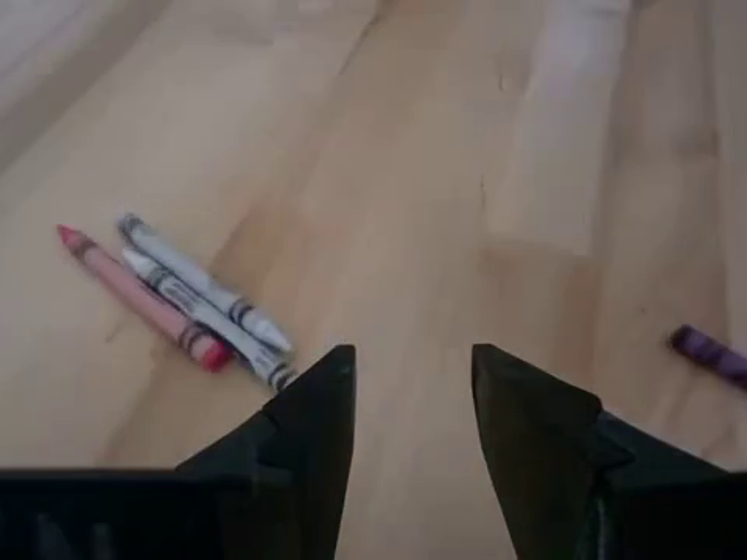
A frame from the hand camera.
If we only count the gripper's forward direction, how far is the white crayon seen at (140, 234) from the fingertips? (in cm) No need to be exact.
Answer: 9 centimeters
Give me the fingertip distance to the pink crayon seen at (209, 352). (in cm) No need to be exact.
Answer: 9 centimeters
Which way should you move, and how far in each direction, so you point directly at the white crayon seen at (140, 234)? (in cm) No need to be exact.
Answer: Left by 10 centimeters, up by 1 centimeter
